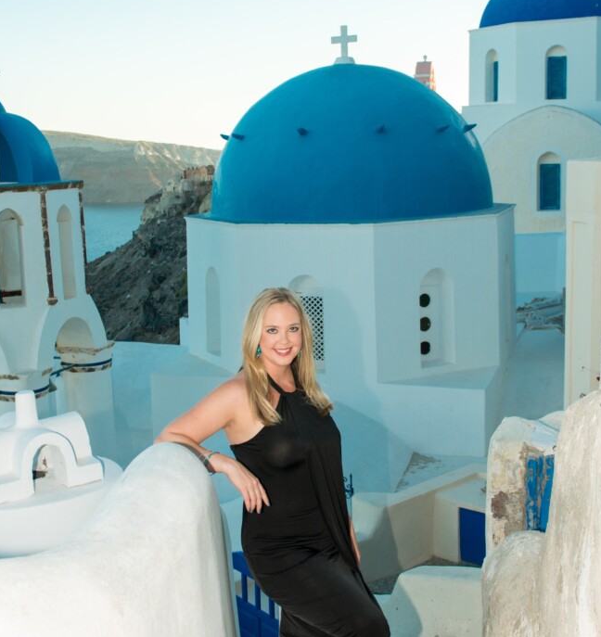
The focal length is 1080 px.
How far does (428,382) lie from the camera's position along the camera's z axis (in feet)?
39.7

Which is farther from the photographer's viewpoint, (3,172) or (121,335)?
(121,335)

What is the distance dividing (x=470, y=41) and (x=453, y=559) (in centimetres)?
1384

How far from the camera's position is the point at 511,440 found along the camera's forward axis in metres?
5.76

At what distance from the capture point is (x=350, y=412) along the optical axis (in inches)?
470

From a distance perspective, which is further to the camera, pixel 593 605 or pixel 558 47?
pixel 558 47

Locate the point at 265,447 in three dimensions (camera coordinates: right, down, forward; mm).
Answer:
(-101, 373, 3125)

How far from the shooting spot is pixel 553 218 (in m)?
19.3

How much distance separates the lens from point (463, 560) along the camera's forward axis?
10.00 m

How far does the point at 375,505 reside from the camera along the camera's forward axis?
373 inches

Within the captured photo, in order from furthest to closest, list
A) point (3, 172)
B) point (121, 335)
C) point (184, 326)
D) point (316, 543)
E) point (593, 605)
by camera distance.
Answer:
point (121, 335), point (184, 326), point (3, 172), point (316, 543), point (593, 605)

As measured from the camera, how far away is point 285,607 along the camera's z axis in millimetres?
3177

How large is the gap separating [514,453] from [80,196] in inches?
273

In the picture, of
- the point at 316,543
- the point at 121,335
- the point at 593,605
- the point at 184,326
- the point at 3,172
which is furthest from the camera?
the point at 121,335

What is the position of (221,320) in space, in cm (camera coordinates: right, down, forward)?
(-98, 2, 1338)

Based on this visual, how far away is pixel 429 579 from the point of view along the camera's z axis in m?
6.37

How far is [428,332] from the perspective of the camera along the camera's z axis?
1259 centimetres

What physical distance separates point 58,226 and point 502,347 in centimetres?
539

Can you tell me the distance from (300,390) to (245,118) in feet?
34.1

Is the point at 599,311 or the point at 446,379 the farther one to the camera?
the point at 446,379

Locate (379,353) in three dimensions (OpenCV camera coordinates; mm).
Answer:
(879, 392, 12036)

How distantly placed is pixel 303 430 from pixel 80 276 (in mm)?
8686

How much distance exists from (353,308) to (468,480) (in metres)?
2.57
